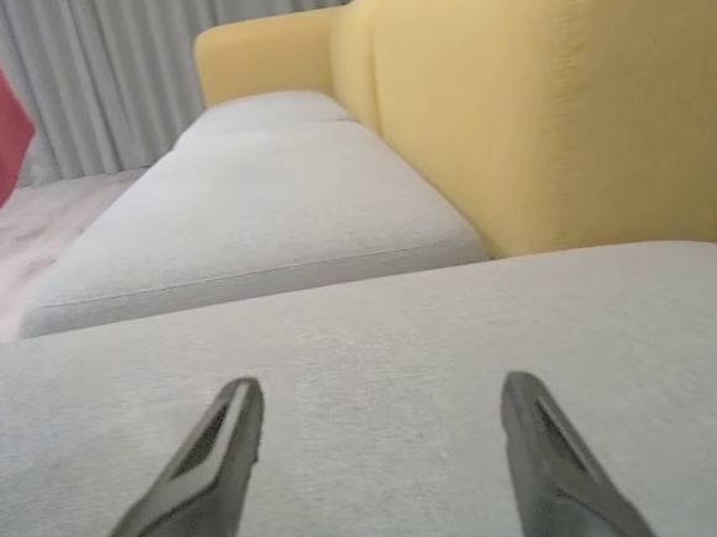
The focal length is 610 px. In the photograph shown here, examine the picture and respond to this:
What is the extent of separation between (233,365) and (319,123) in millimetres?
1318

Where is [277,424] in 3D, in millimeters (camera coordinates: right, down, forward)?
(-41, 79, 301)

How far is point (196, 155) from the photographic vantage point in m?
1.323

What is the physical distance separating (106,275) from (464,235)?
425mm

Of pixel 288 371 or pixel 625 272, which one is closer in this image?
pixel 288 371

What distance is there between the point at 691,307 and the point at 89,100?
385.2 centimetres

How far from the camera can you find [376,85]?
5.533 feet

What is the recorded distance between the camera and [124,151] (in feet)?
12.372

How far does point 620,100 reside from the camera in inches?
24.00

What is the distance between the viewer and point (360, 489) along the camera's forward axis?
251 mm

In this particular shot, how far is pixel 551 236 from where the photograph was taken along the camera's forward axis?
0.679 meters

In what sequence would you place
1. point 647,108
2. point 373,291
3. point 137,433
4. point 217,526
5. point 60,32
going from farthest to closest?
point 60,32 > point 647,108 > point 373,291 > point 137,433 > point 217,526

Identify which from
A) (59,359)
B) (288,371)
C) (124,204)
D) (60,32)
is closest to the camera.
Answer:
(288,371)

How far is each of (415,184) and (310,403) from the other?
63.8cm

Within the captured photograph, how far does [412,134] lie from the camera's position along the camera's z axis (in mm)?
1262

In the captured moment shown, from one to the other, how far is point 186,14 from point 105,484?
3756 millimetres

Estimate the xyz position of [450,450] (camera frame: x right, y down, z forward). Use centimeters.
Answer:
(4.2, 8.4, 27.0)

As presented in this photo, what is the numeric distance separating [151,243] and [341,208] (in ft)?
0.782

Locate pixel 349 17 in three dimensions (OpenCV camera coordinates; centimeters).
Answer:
(-2.8, -83.7, 215.1)

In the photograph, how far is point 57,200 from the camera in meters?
3.117

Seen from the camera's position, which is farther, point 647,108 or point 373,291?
point 647,108

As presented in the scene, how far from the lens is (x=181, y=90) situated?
372.0 cm

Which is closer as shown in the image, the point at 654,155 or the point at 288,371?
the point at 288,371
